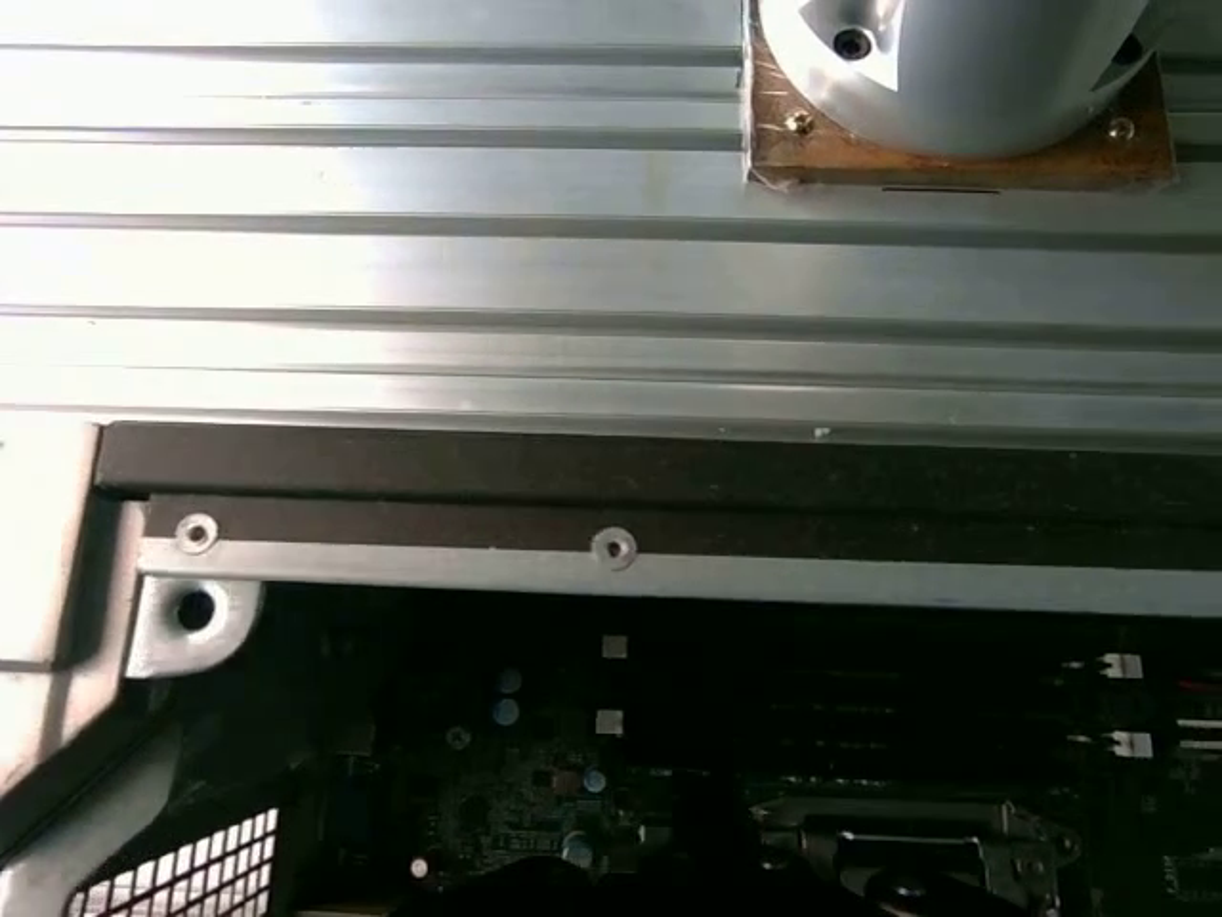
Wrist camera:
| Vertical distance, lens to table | 262 millimetres. |
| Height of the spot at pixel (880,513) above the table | 175 millimetres. |
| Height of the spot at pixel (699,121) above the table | 0 millimetres. |
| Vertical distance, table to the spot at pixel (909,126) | 23 millimetres. |
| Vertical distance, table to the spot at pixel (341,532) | 174 millimetres. |
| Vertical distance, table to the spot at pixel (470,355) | 0 millimetres. |
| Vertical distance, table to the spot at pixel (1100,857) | 27 millimetres. |
